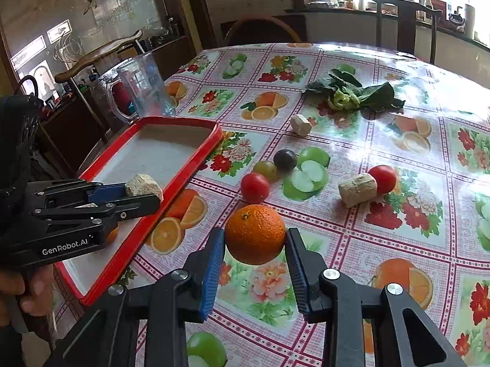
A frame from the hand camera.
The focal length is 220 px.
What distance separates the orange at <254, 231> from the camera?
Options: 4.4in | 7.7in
4.4in
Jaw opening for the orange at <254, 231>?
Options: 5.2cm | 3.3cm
3.3cm
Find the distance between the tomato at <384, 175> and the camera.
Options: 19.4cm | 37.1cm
19.4cm
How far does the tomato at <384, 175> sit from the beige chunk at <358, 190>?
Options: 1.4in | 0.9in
1.4in
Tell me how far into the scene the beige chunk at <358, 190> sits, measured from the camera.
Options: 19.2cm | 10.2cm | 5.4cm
19.2cm
